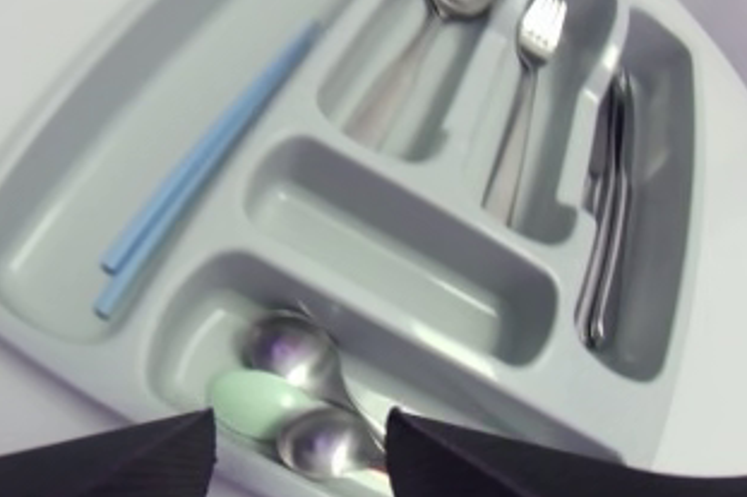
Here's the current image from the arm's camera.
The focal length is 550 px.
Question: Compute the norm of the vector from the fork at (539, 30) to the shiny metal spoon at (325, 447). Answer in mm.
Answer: About 284mm.

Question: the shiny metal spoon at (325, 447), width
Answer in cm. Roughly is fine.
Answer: About 3cm.

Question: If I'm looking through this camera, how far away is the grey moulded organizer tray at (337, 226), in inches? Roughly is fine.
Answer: About 9in.

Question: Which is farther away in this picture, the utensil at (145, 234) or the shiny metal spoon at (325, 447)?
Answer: The utensil.

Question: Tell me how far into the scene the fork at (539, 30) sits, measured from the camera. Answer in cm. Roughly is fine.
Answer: About 30cm.

